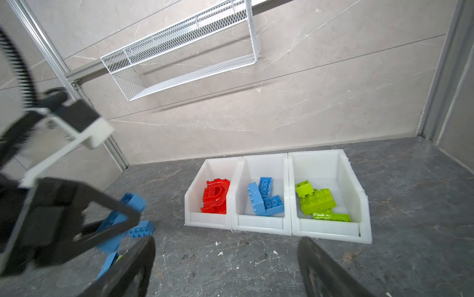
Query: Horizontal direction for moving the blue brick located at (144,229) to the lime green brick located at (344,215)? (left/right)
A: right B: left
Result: A
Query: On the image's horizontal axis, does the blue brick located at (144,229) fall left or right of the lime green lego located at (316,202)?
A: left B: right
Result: A
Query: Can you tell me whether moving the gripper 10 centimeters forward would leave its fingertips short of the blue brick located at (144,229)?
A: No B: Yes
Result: B
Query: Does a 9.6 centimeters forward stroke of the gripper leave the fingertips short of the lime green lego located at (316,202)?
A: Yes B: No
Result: A
